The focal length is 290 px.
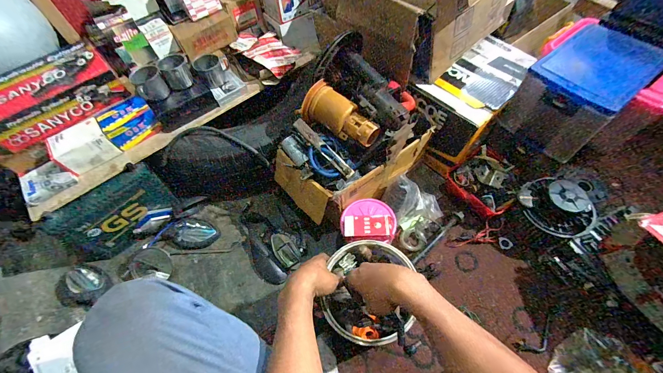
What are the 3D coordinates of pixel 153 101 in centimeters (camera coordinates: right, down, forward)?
(-43.2, -20.6, 70.4)

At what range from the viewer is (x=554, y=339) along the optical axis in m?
0.63

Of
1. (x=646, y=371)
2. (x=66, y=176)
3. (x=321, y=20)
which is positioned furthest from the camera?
(x=321, y=20)

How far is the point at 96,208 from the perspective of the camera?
696mm

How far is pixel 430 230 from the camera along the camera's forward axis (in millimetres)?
774

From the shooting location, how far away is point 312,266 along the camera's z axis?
1.513 ft

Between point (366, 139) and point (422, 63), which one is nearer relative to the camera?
point (366, 139)

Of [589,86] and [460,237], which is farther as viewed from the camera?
[460,237]

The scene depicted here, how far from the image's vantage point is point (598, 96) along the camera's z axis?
1.854ft

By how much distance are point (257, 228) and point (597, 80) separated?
2.748 ft

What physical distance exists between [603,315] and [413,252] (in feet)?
1.35

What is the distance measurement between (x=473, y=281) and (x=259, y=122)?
0.67 meters

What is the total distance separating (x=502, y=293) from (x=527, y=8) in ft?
3.10

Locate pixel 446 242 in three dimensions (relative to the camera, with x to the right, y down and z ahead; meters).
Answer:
(0.298, 0.144, 0.749)

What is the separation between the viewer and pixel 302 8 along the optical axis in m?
0.78

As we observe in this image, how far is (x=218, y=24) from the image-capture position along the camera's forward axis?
0.76 meters

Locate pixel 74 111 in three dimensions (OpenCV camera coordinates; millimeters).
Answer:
(-575, -168, 648)

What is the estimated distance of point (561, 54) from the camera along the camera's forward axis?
616 mm

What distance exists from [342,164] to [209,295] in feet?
1.53

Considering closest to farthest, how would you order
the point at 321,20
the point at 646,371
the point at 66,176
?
the point at 646,371
the point at 66,176
the point at 321,20

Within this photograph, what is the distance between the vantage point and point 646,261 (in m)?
0.61

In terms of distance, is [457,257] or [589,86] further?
[457,257]

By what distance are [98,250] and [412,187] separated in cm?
81.9
